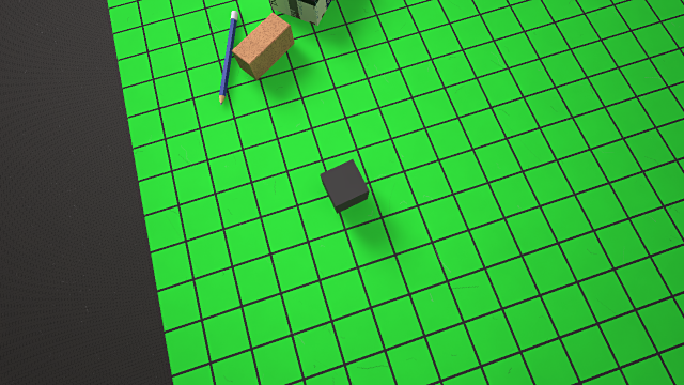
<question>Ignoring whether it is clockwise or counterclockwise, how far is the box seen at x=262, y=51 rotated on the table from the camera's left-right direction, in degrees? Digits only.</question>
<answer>50</answer>
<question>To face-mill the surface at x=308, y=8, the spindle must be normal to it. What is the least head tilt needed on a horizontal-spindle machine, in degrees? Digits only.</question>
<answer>0</answer>
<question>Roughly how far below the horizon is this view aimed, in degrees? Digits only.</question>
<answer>76</answer>
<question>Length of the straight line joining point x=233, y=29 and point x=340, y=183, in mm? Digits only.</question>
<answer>234</answer>
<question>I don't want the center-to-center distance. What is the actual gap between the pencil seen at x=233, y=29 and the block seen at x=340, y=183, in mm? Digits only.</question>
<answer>144</answer>
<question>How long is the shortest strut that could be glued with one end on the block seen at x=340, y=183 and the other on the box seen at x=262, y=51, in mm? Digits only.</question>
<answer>144</answer>
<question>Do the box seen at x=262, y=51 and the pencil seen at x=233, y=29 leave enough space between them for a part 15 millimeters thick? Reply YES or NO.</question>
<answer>NO</answer>
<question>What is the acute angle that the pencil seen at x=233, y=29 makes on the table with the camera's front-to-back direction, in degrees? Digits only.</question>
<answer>7</answer>
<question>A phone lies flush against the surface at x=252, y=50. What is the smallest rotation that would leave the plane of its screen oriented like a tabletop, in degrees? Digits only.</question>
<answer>1</answer>
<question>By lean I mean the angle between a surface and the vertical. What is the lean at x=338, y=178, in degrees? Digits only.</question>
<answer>90</answer>
